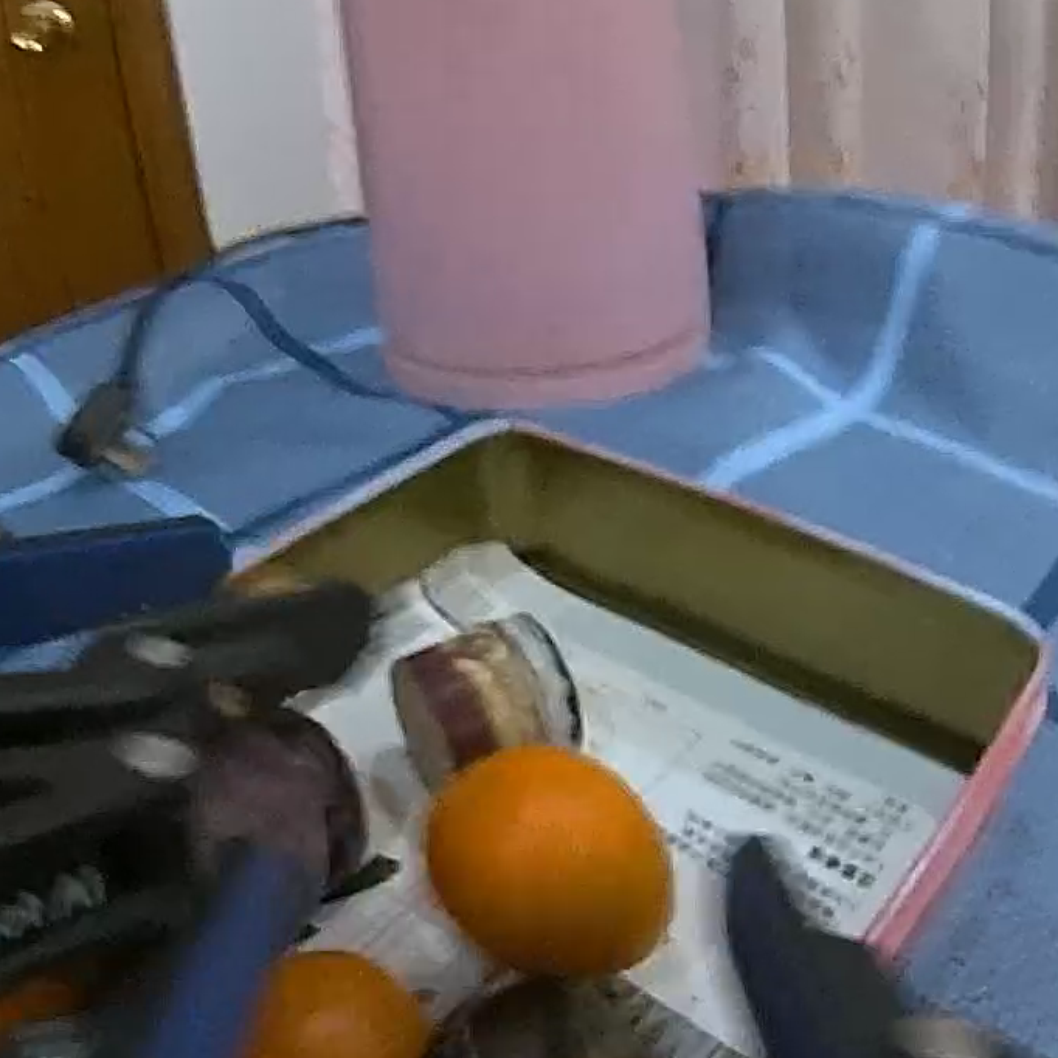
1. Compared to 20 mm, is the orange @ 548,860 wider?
Yes.
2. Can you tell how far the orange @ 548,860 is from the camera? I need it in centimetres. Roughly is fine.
14 cm.
